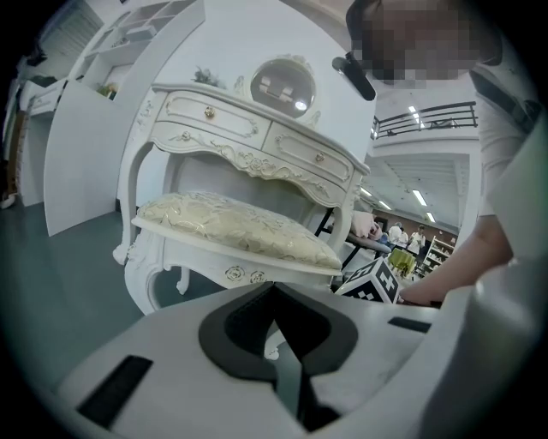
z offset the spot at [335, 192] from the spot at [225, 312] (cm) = 42.9
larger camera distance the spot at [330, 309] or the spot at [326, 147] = spot at [326, 147]
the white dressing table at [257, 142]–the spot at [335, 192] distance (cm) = 35.3
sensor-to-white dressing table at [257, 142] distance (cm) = 40.4
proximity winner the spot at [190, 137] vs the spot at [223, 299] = spot at [223, 299]
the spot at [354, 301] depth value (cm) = 6.9
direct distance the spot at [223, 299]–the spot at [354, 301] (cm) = 8.7
